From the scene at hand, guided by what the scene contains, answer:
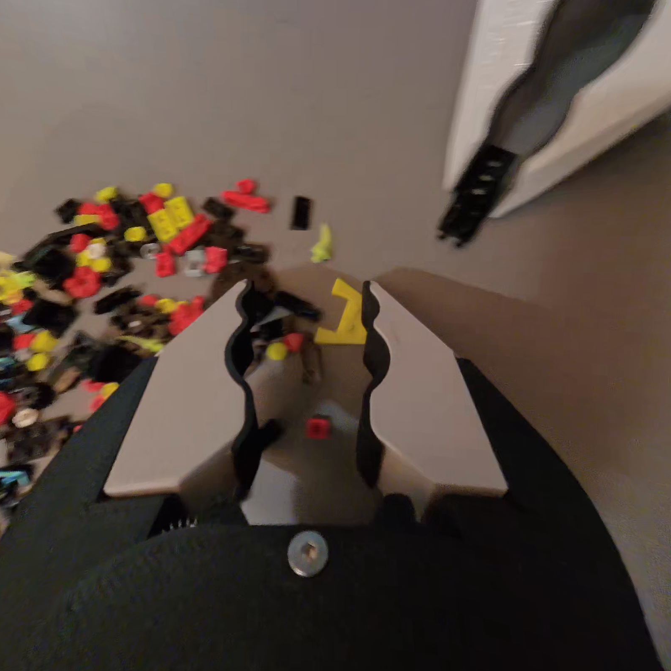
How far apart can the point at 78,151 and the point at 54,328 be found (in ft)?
0.338

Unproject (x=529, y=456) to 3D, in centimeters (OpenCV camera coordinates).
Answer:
(3.9, 2.4, 7.2)

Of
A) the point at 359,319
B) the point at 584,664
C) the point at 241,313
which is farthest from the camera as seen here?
the point at 359,319

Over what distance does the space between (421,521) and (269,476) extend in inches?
3.53

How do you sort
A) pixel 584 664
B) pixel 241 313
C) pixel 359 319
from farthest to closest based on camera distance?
pixel 359 319
pixel 241 313
pixel 584 664

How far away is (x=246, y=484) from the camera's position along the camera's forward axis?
0.134 metres

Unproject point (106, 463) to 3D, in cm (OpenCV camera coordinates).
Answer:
(-4.5, 2.5, 6.4)

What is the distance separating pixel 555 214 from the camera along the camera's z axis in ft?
0.509

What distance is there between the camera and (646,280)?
148mm

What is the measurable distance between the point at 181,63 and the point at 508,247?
8.03 inches

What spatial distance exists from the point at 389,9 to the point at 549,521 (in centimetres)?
24.0

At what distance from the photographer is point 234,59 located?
0.181 m

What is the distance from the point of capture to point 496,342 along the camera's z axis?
0.148 metres

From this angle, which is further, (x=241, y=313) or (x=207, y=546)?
(x=241, y=313)

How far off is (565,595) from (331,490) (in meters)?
0.099

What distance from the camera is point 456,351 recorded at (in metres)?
0.148

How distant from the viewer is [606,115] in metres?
0.113

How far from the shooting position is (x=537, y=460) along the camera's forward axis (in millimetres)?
71

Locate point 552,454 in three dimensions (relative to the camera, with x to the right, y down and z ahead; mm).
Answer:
(43, 24, 73)

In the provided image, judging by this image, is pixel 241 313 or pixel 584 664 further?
pixel 241 313

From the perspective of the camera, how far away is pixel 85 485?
6.1cm

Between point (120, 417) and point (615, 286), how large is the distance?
0.185m
